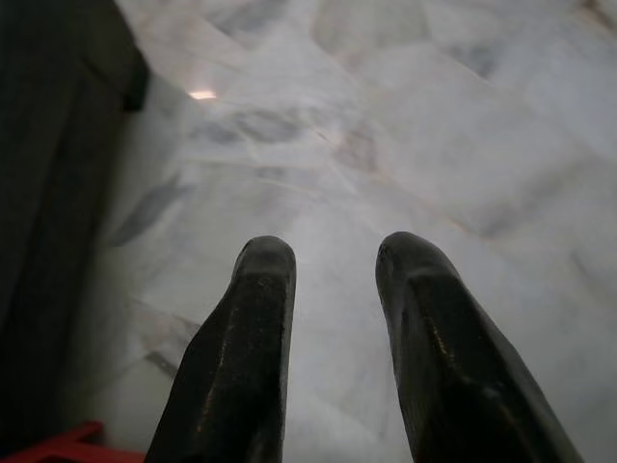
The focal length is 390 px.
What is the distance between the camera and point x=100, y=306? Roughly 84.6 cm.
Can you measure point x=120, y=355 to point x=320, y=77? They're about 73.9 cm apart.
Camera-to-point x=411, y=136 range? I'd estimate 82.4 cm.
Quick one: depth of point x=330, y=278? Looks like 76.2 cm.
